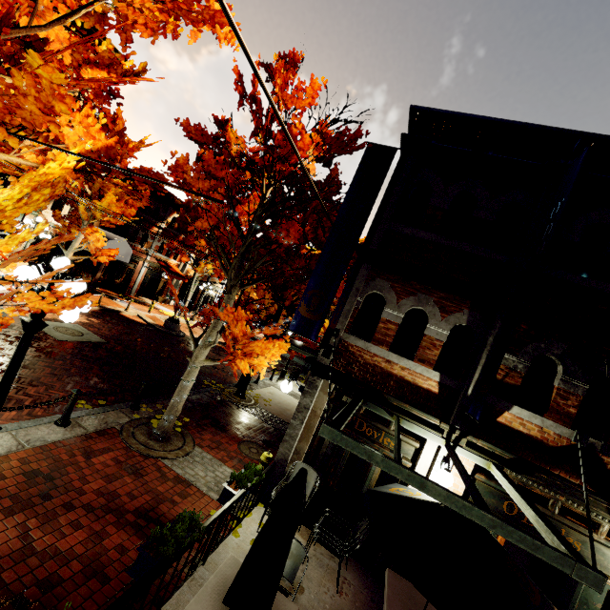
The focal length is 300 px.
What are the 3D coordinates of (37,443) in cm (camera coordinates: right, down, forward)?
(-521, 270, 594)

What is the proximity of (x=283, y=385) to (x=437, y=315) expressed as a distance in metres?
3.78

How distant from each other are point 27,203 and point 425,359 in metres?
7.04

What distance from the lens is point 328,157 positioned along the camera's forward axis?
691cm

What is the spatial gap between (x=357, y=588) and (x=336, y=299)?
16.2m

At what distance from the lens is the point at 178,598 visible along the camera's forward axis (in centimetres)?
429

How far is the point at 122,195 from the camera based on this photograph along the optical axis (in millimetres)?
16297

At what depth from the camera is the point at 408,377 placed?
6.57m

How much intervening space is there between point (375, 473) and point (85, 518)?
5.34 m

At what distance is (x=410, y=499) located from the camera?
4949 mm

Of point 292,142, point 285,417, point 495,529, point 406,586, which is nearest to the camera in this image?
point 292,142

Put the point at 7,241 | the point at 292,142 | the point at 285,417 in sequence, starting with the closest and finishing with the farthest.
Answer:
the point at 292,142
the point at 7,241
the point at 285,417

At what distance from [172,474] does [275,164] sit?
24.5 ft

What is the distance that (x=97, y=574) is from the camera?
13.8 feet

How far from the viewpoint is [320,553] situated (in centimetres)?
624

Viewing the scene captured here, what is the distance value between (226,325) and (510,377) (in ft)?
19.5

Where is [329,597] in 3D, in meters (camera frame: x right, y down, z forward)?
(0.42, 5.09, 5.32)

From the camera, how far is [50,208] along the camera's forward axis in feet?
59.2

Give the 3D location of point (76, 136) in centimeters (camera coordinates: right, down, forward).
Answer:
(-316, -233, 422)

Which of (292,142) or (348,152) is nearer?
(292,142)

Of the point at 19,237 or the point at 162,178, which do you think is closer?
the point at 19,237

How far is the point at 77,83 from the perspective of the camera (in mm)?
2824
